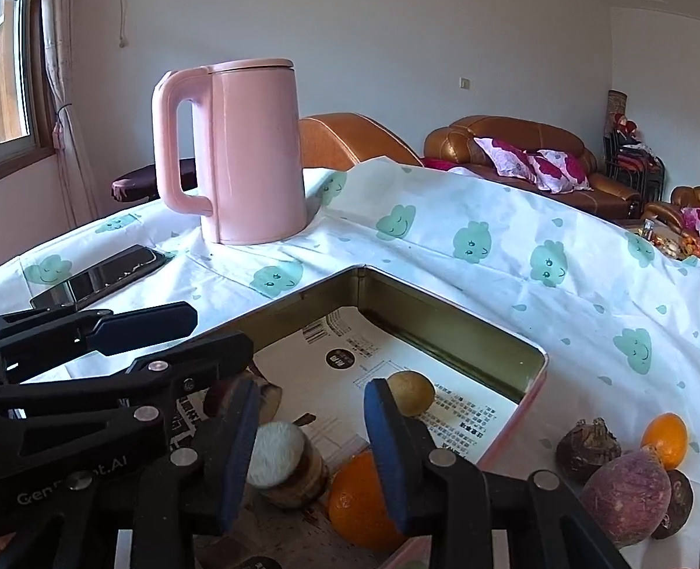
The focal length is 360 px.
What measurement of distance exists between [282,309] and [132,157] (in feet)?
7.554

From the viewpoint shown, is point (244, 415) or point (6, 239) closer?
point (244, 415)

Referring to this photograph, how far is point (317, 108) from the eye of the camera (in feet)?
7.317

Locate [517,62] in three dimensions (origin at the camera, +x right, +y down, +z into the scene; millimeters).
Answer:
(1585, -2015, 2549)

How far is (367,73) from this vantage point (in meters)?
2.234

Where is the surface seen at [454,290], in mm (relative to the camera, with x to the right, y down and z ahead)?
(91, 4, 302)

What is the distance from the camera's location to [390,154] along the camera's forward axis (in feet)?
4.155

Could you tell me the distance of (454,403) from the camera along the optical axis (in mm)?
201

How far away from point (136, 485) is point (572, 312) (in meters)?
0.345

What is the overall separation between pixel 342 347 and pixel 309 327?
27 mm

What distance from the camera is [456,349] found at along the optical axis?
22.7 centimetres

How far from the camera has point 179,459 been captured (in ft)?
0.227

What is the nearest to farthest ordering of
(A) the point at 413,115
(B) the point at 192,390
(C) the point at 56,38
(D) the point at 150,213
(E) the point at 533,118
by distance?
(B) the point at 192,390 < (D) the point at 150,213 < (C) the point at 56,38 < (A) the point at 413,115 < (E) the point at 533,118

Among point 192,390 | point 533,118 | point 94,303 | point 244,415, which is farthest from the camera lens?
point 533,118

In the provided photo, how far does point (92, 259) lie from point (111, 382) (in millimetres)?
351

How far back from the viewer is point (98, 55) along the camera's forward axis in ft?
4.852

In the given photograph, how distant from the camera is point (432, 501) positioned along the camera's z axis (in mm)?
65

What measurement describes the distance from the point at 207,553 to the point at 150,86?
242.8 centimetres

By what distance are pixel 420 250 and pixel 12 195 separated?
1871mm

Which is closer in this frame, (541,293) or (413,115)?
(541,293)

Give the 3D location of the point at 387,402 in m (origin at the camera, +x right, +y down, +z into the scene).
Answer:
(0.012, 0.034, 0.101)

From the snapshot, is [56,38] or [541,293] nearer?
[541,293]

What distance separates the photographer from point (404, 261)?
0.340m
